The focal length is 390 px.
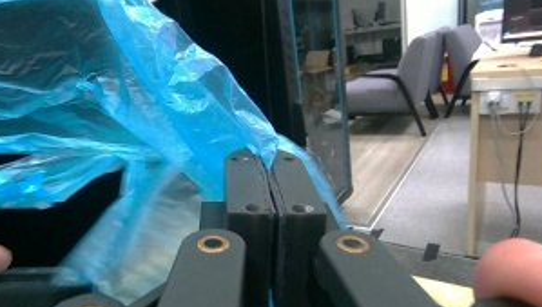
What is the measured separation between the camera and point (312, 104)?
1776 mm

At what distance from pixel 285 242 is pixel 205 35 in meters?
1.483

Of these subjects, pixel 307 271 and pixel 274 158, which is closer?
pixel 307 271

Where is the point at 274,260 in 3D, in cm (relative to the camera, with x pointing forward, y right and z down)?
(8.2, 0.1, 2.2)

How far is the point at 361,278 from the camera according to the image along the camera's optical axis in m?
0.063

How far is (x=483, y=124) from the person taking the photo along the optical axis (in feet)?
4.937

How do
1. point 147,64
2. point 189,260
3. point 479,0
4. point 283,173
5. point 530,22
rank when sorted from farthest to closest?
point 479,0 > point 530,22 > point 147,64 > point 283,173 > point 189,260

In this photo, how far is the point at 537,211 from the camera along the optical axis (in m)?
1.959

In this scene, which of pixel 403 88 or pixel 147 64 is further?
pixel 403 88

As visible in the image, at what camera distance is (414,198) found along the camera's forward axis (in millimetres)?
2247

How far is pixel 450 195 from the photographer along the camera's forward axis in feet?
7.321

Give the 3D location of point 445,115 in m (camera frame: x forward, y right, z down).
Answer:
(3.648, 1.513, -0.333)

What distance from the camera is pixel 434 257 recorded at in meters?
1.716

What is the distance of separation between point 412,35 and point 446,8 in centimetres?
42.5

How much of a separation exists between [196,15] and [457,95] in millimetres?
2814

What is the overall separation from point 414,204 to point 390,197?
0.466 ft

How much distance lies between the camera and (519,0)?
167.9 centimetres
